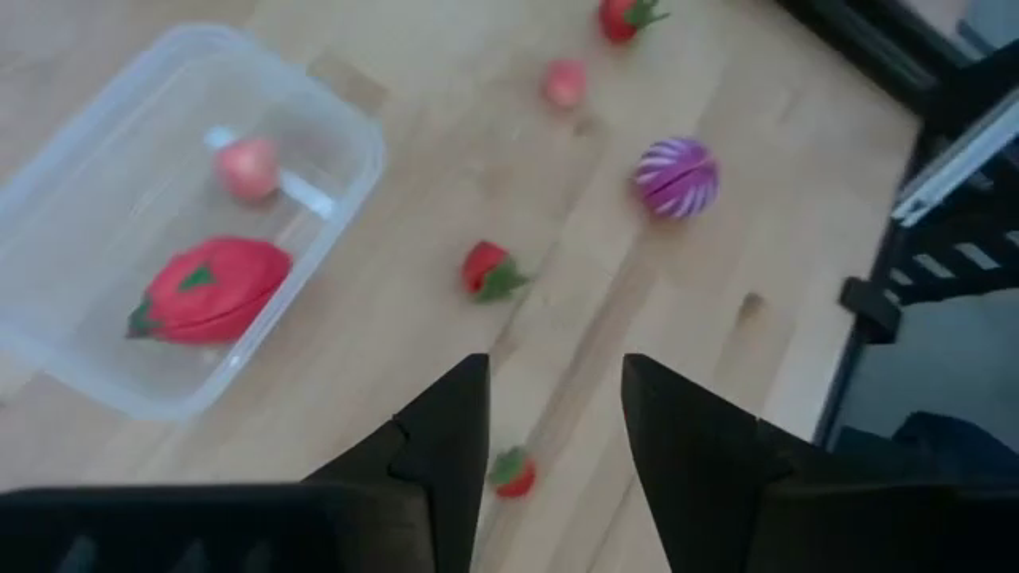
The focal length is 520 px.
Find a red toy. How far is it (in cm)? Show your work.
Position in the image: (209, 290)
Endpoints: (171, 342), (249, 239)
Size in pixels = √((249 − 171)² + (342 − 239)²) = 129 px
Actual size ≈ 5.9 cm
Distance = focal length × actual size / size in pixels = 520 × 5.9 / 129 = 23.8 cm
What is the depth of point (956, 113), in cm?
43.9
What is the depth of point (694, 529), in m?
0.074
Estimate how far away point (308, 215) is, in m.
0.300
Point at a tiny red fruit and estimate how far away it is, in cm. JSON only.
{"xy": [510, 471], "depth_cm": 28.9}
